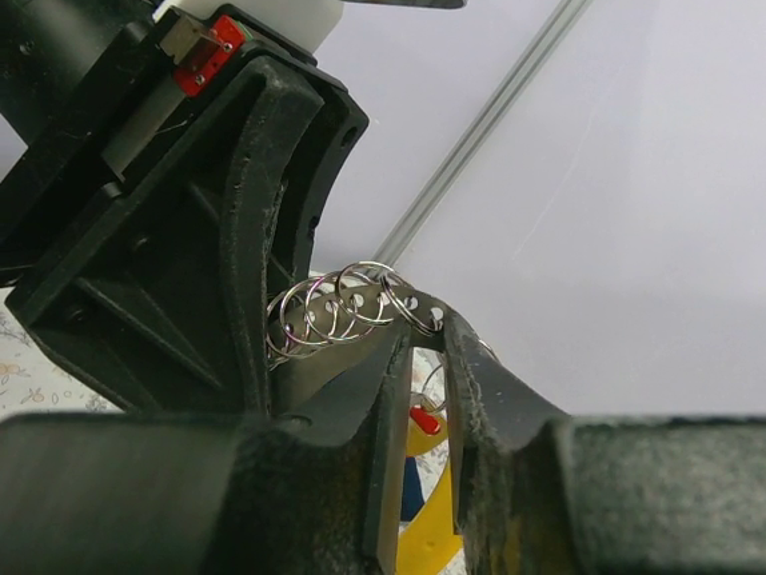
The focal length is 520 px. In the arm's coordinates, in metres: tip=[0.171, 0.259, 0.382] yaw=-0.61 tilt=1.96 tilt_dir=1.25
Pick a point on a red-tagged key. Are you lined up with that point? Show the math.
Red-tagged key: pixel (422, 418)
Where the gripper would land if lowered vertically: (429, 326)
Gap right in the image ~ 0.015 m
Gap up in the image ~ -0.003 m
Image right, in the arm's axes = (cos(yaw), sin(yaw)) = (cos(-0.61), sin(-0.61)) = (0.820, -0.573)
Image up, in the arm's axes = (-sin(yaw), cos(yaw)) = (0.573, 0.820)
Move = gap right * image right + gap up * image up = 0.015 * (0.820, -0.573) + (-0.003) * (0.573, 0.820) = (0.011, -0.011) m
Target = tip + move = (0.171, 0.259) + (0.011, -0.011) = (0.182, 0.248) m
Distance to move = sqrt(0.011**2 + (-0.011)**2) = 0.016 m
Lined up (within 0.02 m)? 0.016 < 0.02, so yes
